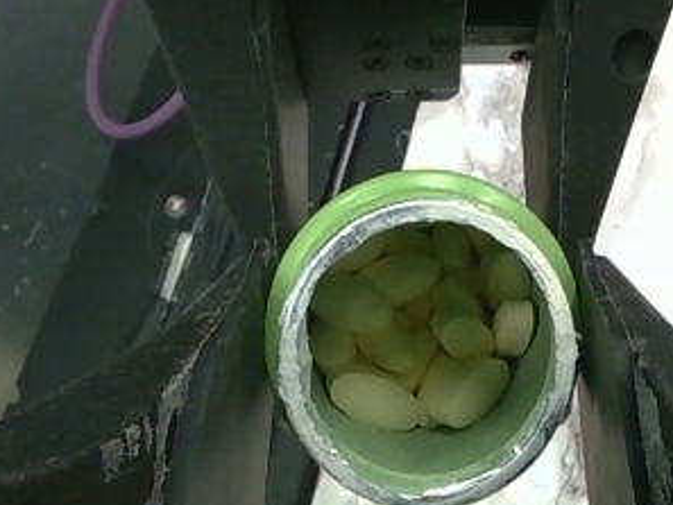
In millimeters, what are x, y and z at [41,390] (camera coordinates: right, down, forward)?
(-140, 65, 462)

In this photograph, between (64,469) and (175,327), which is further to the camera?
(175,327)

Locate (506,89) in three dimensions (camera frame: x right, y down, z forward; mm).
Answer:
(91, -87, 465)

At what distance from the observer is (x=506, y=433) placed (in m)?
0.124

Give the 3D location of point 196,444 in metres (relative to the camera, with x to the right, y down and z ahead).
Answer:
(-0.014, 0.019, 0.096)

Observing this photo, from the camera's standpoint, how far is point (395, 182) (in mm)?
124

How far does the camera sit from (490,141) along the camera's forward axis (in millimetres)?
456

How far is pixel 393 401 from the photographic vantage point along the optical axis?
0.133 meters

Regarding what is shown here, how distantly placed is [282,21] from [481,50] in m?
0.056

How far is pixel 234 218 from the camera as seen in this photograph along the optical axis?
0.171 metres

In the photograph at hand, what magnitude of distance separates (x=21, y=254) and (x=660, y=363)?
0.448 meters

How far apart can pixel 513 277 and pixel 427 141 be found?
1.116 feet

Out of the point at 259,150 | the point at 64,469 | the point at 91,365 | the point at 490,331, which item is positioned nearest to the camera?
the point at 64,469

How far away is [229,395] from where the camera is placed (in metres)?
0.109

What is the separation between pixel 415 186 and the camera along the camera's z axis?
12.3 centimetres

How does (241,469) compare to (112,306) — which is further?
(112,306)

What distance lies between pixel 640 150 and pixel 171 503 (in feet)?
1.279

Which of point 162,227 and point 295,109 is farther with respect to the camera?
point 162,227

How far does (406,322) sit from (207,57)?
0.058m

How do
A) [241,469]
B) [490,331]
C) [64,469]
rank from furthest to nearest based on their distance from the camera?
1. [490,331]
2. [241,469]
3. [64,469]

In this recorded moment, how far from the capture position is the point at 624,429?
0.092 meters

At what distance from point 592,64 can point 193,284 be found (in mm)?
338

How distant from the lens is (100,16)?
54.3 centimetres
